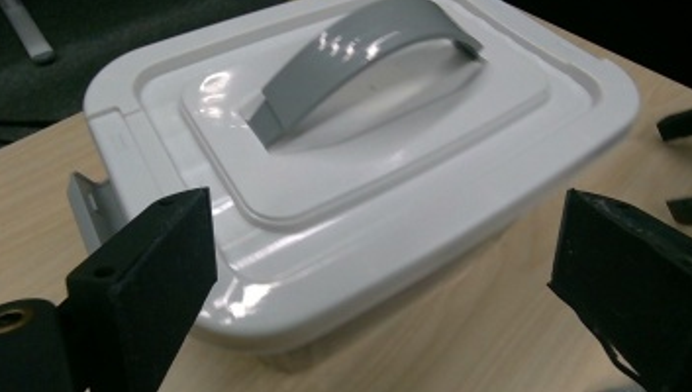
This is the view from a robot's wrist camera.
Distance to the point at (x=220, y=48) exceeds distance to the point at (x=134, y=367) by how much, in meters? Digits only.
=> 0.177
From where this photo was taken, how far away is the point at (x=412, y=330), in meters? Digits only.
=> 0.269
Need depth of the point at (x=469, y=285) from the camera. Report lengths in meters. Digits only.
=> 0.289
